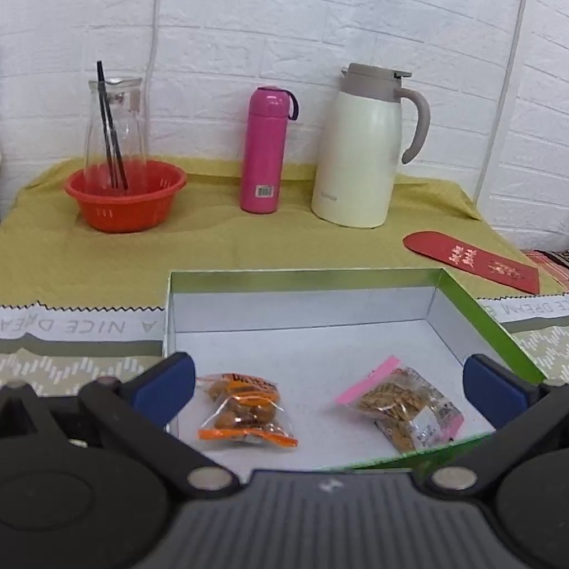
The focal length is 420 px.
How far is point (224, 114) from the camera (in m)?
0.656
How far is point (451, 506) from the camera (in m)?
0.053
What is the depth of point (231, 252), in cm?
53.8
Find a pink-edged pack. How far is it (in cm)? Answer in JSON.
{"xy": [405, 407], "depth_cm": 29.9}
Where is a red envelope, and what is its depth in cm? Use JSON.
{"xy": [473, 259], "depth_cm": 64.1}
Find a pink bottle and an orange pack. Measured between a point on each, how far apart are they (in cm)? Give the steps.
Pink bottle: pixel (266, 150), depth ≈ 63.1 cm
Orange pack: pixel (246, 410), depth ≈ 26.8 cm
Difference across the image ≈ 27.5 cm
Depth difference = 63.1 − 26.8 = 36.3 cm
Distance = √(difference across the image² + depth difference²) = √(27.5² + 36.3²) = 45.5 cm
